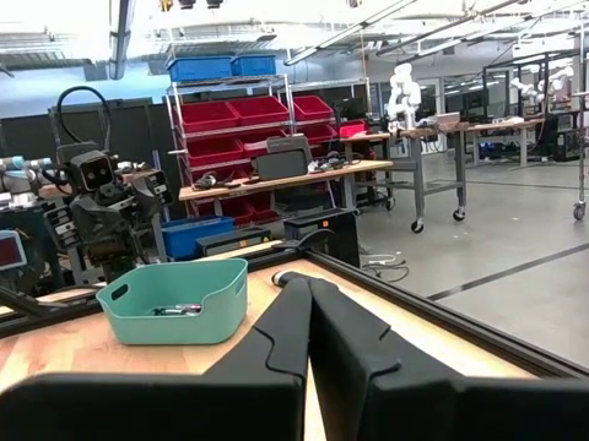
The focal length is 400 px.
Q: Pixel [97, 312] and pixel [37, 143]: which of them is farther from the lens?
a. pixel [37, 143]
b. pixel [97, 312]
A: a
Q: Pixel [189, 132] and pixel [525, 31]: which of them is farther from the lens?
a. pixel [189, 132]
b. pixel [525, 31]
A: b
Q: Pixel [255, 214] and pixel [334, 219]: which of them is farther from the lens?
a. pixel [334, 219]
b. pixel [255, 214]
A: b
